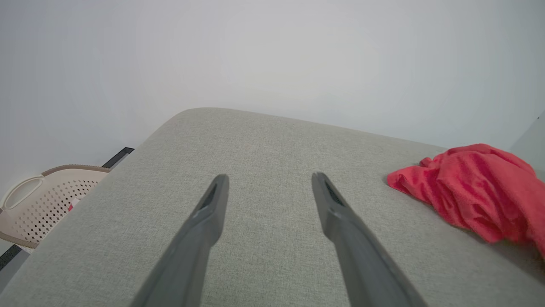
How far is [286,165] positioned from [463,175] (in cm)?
25.4

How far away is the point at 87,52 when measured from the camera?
584 millimetres

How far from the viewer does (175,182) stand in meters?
0.291

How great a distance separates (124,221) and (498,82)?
2.766 feet

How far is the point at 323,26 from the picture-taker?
0.488m

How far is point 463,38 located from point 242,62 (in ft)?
1.762

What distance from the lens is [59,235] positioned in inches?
8.51

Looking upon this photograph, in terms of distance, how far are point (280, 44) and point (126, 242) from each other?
0.506m

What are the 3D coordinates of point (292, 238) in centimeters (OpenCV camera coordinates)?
(2.4, 10.4, 23.6)

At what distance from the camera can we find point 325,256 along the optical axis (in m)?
0.221

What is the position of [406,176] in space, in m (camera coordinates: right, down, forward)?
(0.199, 0.043, 0.300)

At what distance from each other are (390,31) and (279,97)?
310 mm

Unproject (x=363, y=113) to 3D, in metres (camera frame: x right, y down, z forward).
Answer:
(0.265, -0.097, 0.594)

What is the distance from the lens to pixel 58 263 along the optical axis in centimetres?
19.3

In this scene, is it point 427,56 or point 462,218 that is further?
point 427,56

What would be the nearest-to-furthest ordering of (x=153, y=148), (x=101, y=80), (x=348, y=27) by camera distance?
(x=153, y=148) < (x=348, y=27) < (x=101, y=80)

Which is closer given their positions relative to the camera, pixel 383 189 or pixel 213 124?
pixel 383 189

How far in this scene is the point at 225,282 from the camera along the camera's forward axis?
196mm

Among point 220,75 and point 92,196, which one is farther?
point 220,75

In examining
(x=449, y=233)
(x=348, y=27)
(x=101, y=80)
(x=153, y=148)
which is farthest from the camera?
(x=101, y=80)

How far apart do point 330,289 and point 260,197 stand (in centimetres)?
12.9

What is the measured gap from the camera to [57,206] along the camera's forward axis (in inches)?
20.64

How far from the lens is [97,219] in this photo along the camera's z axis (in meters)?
0.236
